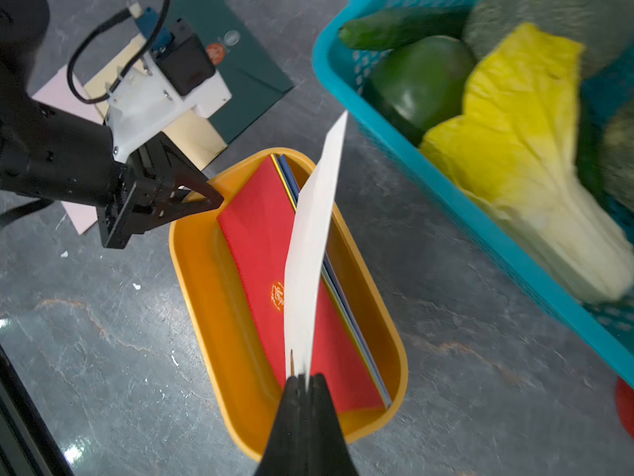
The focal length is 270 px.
Q: distance between point (168, 400) and the mustard storage box near (195, 263)?
1. 16.3 cm
2. 10.7 cm
3. 7.0 cm

1. 16.3 cm

Need depth of point (168, 400) from the camera.
1. 49.2 cm
2. 30.2 cm
3. 18.6 cm
4. 11.4 cm

2. 30.2 cm

Camera distance of point (621, 246)?
1. 10.3 cm
2. 20.8 cm

2. 20.8 cm

Out of the mustard storage box near (195, 263) and point (111, 252), which is closer in?
1. point (111, 252)
2. the mustard storage box near (195, 263)

2. the mustard storage box near (195, 263)

Taking depth into account, what's the distance between point (111, 252) and point (621, 246)?
1. 23.3 cm
2. 34.4 cm
3. 50.8 cm

3. 50.8 cm

